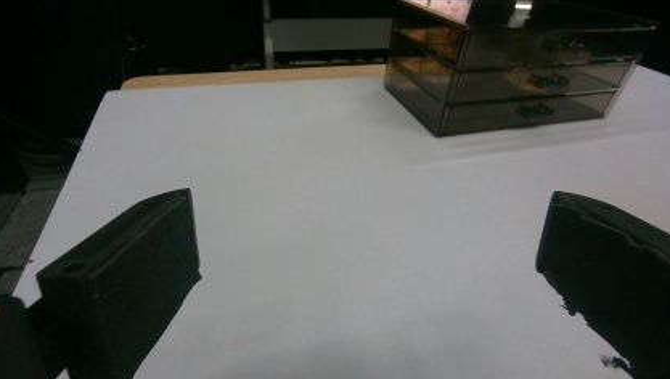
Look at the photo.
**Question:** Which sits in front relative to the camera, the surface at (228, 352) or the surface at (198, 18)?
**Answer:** The surface at (228, 352)

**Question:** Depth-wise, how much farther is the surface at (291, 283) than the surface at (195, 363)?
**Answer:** 1.5 in

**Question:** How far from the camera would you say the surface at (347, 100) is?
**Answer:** 16.0 in

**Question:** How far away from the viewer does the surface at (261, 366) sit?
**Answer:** 6.5 in

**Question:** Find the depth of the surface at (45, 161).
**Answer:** 50.9 in

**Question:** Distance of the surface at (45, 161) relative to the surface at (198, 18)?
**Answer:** 33.3 in

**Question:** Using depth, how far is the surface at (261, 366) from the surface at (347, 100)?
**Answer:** 12.2 in

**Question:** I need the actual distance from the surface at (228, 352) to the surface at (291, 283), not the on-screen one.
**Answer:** 2.0 in

